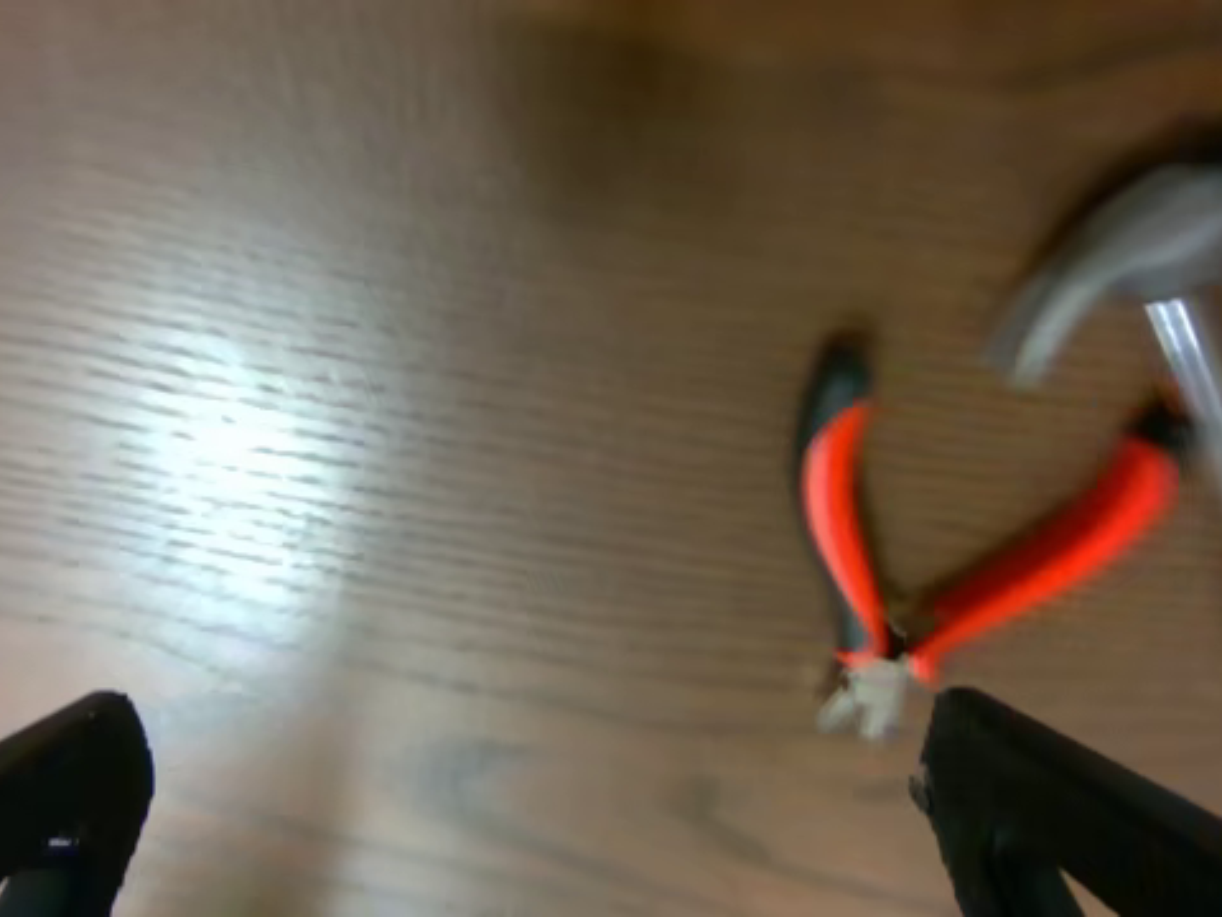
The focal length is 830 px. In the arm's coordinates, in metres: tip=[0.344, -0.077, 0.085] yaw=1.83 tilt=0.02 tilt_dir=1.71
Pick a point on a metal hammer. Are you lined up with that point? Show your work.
Metal hammer: at (1200, 329)
Going straight down, the gripper lands at: (512, 421)
Offset right in the picture ≈ 0.145 m
Offset up in the picture ≈ 0.024 m
Picture right, in the arm's axes = (cos(yaw), sin(yaw)) = (cos(1.83), sin(1.83)) = (-0.256, 0.967)
Picture up, in the arm's axes = (-sin(yaw), cos(yaw)) = (-0.967, -0.256)
Move = offset right × picture right + offset up × picture up = 0.145 × (-0.256, 0.967) + 0.024 × (-0.967, -0.256) = (-0.060, 0.134) m
Goal = tip + move = (0.344, -0.077) + (-0.060, 0.134) = (0.284, 0.057) m
Length of the move = √((-0.060)² + 0.134²) = 0.147 m
Lined up (within 0.02 m)? 0.147 ≥ 0.02, so no
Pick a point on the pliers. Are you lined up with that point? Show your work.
Pliers: at (838, 513)
Going straight down, the gripper lands at: (512, 421)
Offset right in the picture ≈ 0.074 m
Offset up in the picture ≈ -0.018 m
Picture right, in the arm's axes = (cos(yaw), sin(yaw)) = (cos(1.83), sin(1.83)) = (-0.256, 0.967)
Picture up, in the arm's axes = (-sin(yaw), cos(yaw)) = (-0.967, -0.256)
Move = offset right × picture right + offset up × picture up = 0.074 × (-0.256, 0.967) + (-0.018) × (-0.967, -0.256) = (-0.002, 0.076) m
Goal = tip + move = (0.344, -0.077) + (-0.002, 0.076) = (0.342, -0.001) m
Length of the move = √((-0.002)² + 0.076²) = 0.076 m
Lined up (within 0.02 m)? 0.076 ≥ 0.02, so no
